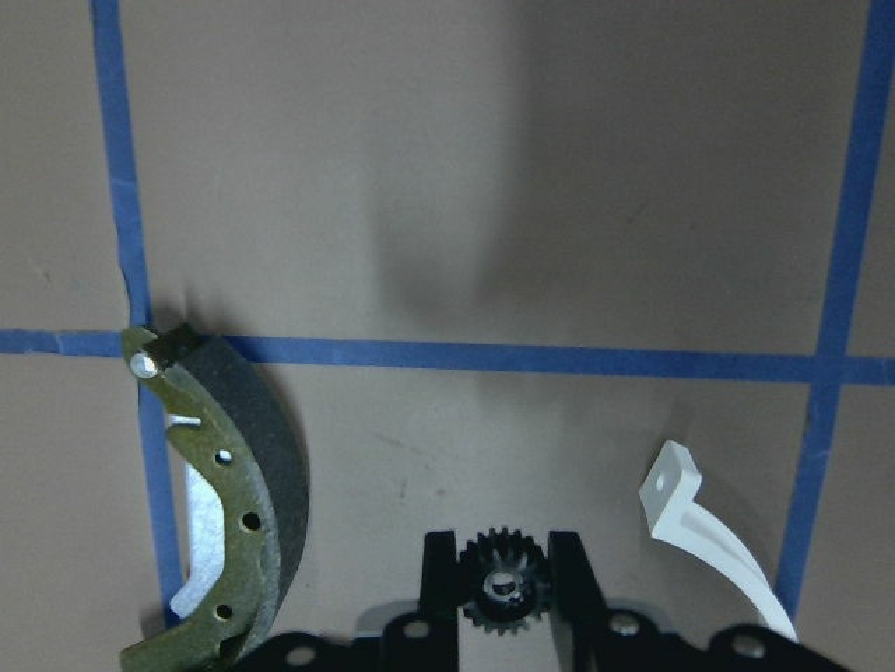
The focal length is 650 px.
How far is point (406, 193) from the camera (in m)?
0.214
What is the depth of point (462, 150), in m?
0.209
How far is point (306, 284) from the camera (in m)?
0.226
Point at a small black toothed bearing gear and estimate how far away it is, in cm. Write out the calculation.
Position in the image: (505, 567)
Edge pixels: (464, 581), (548, 581)
Span in pixels = 548 - 464 = 84 px
Physical span ≈ 1.8 cm
Depth = focal length · physical span / span in pixels = 650 · 1.8 / 84 = 13.9 cm
